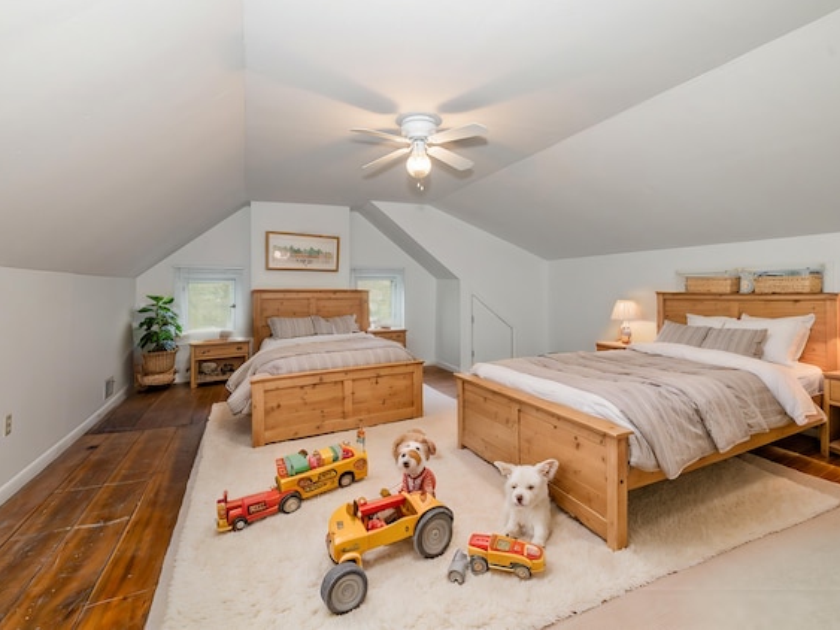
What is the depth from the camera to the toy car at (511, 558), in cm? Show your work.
Opposite edges: (466, 552), (545, 560)
Real span across the line of sight ≈ 34.4 cm
Apparent span = √((545 - 466)² + (560 - 552)²) = 79 px
Focal length ≈ 390 px
Distance = focal length · real span / apparent span = 390 · 34.4 / 79 = 169.8 cm
